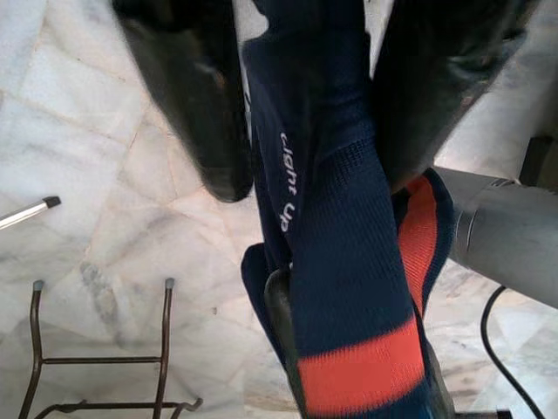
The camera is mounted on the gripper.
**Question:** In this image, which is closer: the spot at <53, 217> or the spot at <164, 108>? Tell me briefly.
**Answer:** That would be the spot at <164, 108>.

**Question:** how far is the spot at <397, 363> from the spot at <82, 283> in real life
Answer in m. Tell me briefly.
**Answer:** Close to 1.120 m.

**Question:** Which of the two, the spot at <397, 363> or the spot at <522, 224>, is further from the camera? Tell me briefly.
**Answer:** Probably the spot at <522, 224>.

